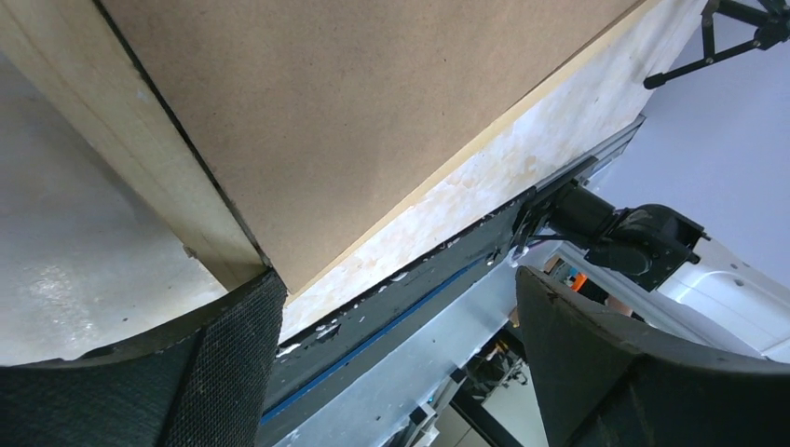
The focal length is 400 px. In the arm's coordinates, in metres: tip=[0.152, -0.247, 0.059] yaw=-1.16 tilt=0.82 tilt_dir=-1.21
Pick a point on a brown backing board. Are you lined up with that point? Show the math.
Brown backing board: pixel (330, 95)
Where the gripper would land if lowered straight down: (332, 219)
Offset right in the image ~ 0.008 m
Offset up in the image ~ 0.055 m
Image right, in the arm's axes = (cos(yaw), sin(yaw)) = (cos(-1.16), sin(-1.16)) = (0.399, -0.917)
Image up, in the arm's axes = (-sin(yaw), cos(yaw)) = (0.917, 0.399)
Move = offset right * image right + offset up * image up = 0.008 * (0.399, -0.917) + 0.055 * (0.917, 0.399) = (0.054, 0.015) m
Goal = tip + move = (0.152, -0.247) + (0.054, 0.015) = (0.206, -0.232) m
Distance to move = sqrt(0.054**2 + 0.015**2) = 0.056 m
Lined up (within 0.02 m)? 0.056 >= 0.02, so no
